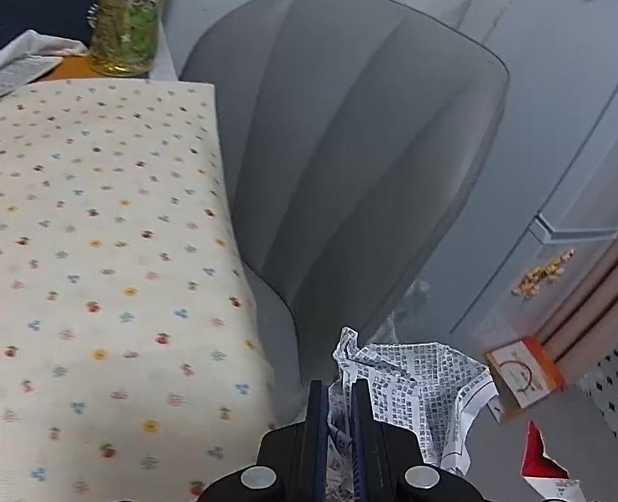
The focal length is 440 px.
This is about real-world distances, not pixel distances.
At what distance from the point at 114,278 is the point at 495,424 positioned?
4.041 feet

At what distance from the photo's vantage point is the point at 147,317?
241 millimetres

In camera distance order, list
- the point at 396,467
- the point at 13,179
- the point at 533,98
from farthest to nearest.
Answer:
the point at 533,98
the point at 13,179
the point at 396,467

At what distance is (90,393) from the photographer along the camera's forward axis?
0.196 meters

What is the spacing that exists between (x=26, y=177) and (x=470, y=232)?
3.260ft

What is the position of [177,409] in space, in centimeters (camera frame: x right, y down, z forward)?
(-6.8, 7.9, 20.6)

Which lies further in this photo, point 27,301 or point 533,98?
point 533,98

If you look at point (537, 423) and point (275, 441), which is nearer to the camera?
point (275, 441)

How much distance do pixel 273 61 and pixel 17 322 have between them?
1.731 ft

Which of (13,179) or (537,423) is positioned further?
(537,423)

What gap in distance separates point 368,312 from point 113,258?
0.317 m

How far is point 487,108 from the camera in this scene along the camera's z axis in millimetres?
442

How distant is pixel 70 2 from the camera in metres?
0.439

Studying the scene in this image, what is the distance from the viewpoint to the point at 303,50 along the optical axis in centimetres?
59.6

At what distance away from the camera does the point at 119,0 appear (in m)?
0.410

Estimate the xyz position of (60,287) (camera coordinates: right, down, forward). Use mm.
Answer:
(-151, 20, 236)

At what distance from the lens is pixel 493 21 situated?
2.768 feet

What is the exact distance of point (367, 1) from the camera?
57.1 centimetres

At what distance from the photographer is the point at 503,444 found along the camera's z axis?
3.611ft

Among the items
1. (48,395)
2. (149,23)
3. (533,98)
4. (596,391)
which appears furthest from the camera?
(596,391)

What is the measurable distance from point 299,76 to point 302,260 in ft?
0.894

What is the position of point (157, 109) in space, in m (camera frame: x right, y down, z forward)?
(-0.158, -0.148, 0.422)

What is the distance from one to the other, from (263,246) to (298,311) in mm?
127
